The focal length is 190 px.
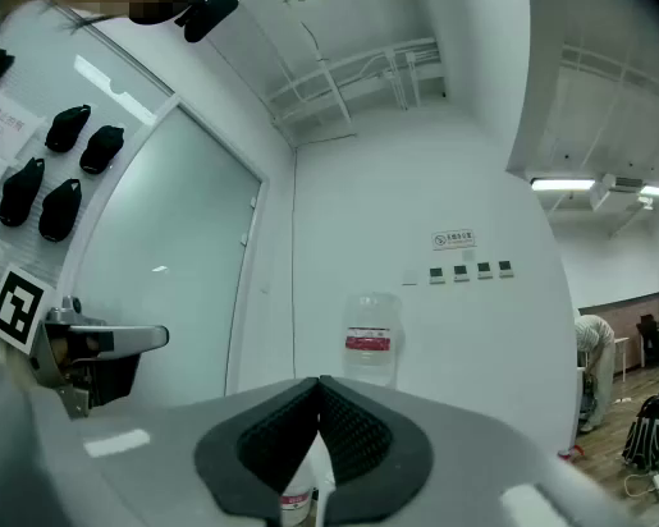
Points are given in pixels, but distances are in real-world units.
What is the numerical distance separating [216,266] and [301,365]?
2.751 ft

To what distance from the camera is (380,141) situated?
1.633m

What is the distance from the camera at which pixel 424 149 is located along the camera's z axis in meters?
1.412

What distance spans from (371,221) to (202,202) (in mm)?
1142

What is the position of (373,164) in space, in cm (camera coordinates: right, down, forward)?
(37.1, -84.2, 155.1)

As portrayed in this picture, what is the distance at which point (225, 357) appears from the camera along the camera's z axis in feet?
3.412

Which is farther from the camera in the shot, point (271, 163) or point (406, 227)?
point (271, 163)

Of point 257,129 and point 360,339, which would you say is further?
point 257,129

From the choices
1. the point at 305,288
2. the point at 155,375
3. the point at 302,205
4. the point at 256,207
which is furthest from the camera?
the point at 302,205

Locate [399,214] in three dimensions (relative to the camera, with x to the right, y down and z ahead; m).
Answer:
(0.480, -0.339, 1.281)

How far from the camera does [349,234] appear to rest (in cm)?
137.2

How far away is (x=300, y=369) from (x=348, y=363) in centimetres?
46.1

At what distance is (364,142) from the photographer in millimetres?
1706

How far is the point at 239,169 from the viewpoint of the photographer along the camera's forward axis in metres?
1.403

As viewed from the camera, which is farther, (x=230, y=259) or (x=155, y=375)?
(x=230, y=259)

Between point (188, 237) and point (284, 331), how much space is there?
87.5 centimetres

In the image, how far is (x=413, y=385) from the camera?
86.7cm

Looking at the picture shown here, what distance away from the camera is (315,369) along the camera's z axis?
1.095m

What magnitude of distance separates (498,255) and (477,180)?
568mm

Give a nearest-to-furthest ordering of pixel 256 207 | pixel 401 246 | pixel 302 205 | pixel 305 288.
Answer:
pixel 401 246 < pixel 305 288 < pixel 256 207 < pixel 302 205

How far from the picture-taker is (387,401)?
0.075 metres

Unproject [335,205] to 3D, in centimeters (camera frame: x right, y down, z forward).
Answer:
(5.3, -46.6, 152.8)

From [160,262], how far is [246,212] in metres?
0.746
